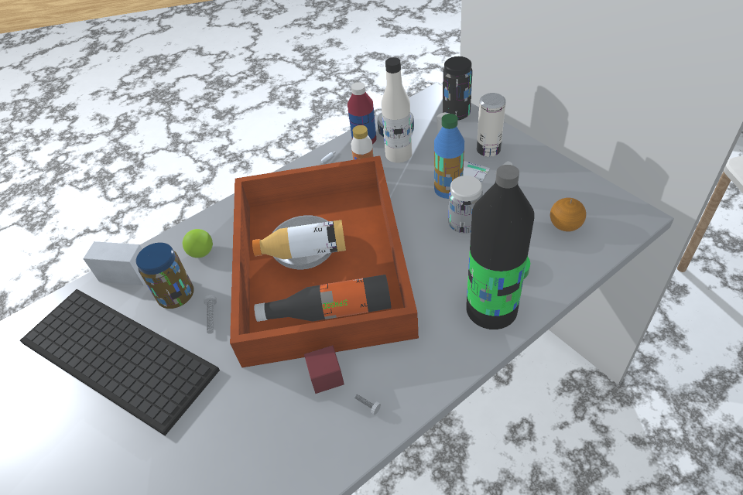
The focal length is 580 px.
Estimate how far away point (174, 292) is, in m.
1.032
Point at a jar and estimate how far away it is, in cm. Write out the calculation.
Position in the image: (463, 202)
Edges: (453, 229), (471, 176)
Apparent span = sqrt((471 - 453)^2 + (229 - 176)^2) = 56 px
Physical span: about 10.8 cm
Distance = focal length * physical span / apparent span = 580 * 10.8 / 56 = 111.9 cm
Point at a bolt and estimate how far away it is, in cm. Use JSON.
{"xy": [210, 312], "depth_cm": 103.2}
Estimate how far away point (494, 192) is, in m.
0.793
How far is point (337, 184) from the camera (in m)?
1.213
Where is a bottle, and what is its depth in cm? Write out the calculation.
Position in the image: (330, 301)
Edges: (254, 313), (389, 291)
Apparent span = sqrt((389 - 254)^2 + (313 - 291)^2) = 137 px
Physical span: about 23.2 cm
Distance = focal length * physical span / apparent span = 580 * 23.2 / 137 = 98.2 cm
